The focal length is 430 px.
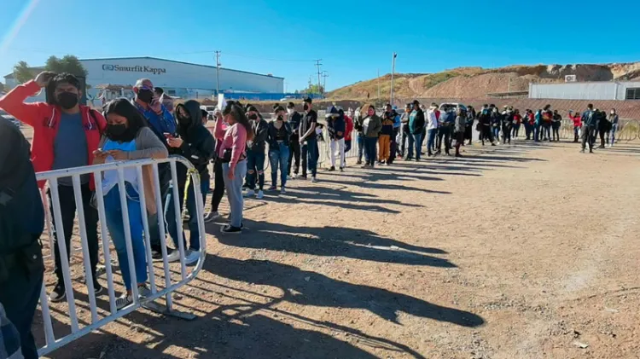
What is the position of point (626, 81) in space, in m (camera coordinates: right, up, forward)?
(31.14, 9.96, 43.66)

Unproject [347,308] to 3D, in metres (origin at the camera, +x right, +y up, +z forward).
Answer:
(0.23, -1.09, 3.63)

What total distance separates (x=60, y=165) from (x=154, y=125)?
44.1 inches

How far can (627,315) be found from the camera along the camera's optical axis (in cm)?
350

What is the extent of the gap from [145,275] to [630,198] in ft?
27.5

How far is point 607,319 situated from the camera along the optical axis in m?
3.46

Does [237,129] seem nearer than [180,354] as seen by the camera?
No

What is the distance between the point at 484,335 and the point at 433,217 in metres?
3.55

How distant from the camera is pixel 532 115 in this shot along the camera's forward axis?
68.9 ft

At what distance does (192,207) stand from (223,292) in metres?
1.34

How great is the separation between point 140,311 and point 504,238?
4359 mm

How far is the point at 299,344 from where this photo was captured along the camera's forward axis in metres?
3.09

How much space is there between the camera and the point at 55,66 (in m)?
60.4

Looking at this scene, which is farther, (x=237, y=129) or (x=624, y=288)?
(x=237, y=129)

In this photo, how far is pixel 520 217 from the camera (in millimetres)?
6586

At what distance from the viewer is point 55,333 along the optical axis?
3191 mm

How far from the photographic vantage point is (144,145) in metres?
3.47

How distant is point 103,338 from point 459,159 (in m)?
12.3

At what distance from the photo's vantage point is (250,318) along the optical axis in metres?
3.45

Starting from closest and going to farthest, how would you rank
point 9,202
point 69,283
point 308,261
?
point 9,202, point 69,283, point 308,261

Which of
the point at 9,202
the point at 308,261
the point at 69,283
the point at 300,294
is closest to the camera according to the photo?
the point at 9,202

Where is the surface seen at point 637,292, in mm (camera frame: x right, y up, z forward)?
(2904, -1032, 3939)
